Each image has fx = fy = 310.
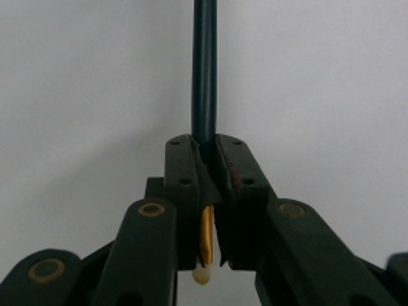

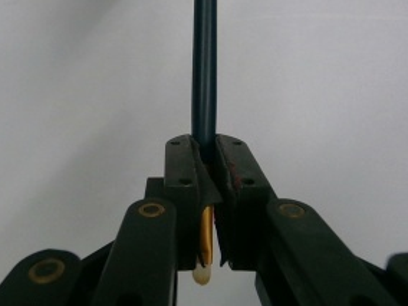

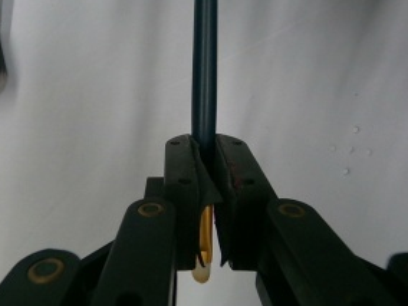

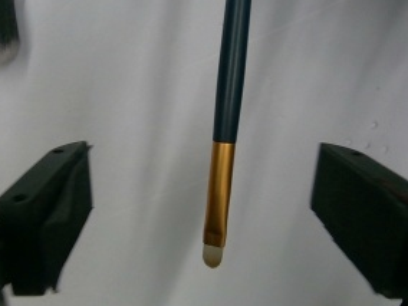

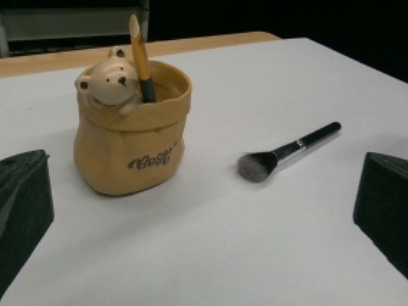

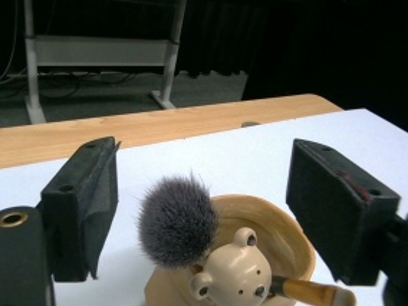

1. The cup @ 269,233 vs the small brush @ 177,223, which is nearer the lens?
The small brush
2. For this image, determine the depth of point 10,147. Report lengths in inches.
12.4 in
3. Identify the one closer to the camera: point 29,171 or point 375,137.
Point 29,171
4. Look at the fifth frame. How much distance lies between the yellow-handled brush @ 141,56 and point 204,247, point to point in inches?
5.1 in
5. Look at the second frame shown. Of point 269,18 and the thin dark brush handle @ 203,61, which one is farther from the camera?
Point 269,18
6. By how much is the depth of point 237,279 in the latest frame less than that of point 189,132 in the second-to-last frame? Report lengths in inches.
7.3 in
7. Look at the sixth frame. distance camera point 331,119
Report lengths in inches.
20.6 in
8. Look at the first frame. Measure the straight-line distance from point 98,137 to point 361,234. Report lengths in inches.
4.4 in
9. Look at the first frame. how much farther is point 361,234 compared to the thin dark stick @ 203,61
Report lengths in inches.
1.1 in
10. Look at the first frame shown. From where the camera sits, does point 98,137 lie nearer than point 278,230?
No
